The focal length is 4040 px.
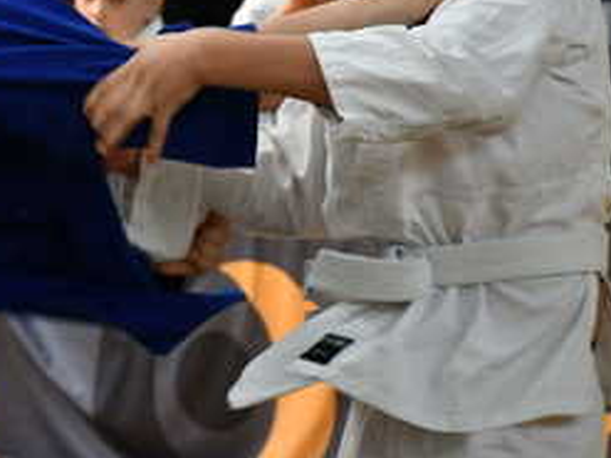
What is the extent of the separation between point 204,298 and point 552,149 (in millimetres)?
547

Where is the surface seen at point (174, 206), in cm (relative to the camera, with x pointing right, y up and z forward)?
(-15, 3, 474)

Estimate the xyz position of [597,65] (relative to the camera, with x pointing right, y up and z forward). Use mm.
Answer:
(334, 187, 4637)

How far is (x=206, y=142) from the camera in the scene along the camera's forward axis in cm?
434

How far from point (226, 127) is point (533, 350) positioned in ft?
1.56

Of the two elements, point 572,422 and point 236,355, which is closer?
point 572,422

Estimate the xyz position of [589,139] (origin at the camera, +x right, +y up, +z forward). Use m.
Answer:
(0.33, 0.10, 4.64)

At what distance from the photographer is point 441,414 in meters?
4.45

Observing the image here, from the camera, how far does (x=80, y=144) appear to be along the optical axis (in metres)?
4.31

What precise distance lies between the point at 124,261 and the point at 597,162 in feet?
1.83

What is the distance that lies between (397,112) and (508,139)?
13.8 inches

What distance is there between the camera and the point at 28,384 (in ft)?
32.1

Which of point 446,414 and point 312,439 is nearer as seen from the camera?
point 446,414

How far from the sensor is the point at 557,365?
180 inches

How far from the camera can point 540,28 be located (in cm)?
441

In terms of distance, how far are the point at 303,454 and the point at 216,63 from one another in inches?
187

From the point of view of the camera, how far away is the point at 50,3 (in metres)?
4.39

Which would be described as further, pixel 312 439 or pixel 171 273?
pixel 312 439

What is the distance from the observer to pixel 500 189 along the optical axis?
454 cm

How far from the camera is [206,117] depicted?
4.33m

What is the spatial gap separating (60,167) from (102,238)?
0.13 m
